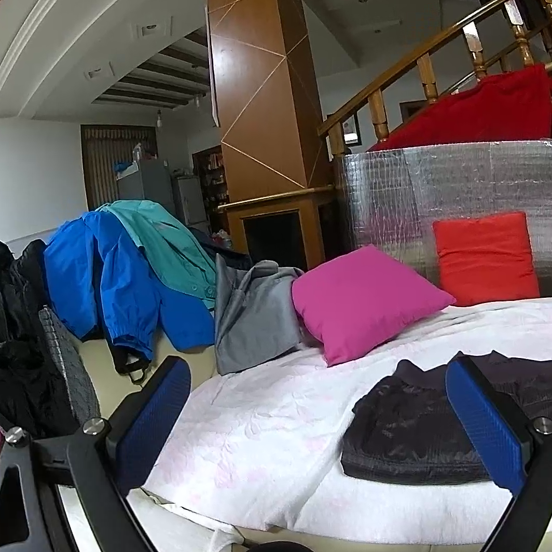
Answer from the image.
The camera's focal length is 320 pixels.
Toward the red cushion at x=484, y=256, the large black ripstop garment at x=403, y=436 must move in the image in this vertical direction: up.
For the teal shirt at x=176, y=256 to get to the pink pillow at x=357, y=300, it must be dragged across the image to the right.
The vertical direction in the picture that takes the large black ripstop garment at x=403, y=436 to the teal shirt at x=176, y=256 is up.
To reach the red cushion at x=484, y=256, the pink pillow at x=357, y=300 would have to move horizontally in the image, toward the right.
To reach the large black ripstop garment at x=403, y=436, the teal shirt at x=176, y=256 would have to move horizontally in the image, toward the right.
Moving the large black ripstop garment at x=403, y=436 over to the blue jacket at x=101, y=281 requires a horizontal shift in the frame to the left.
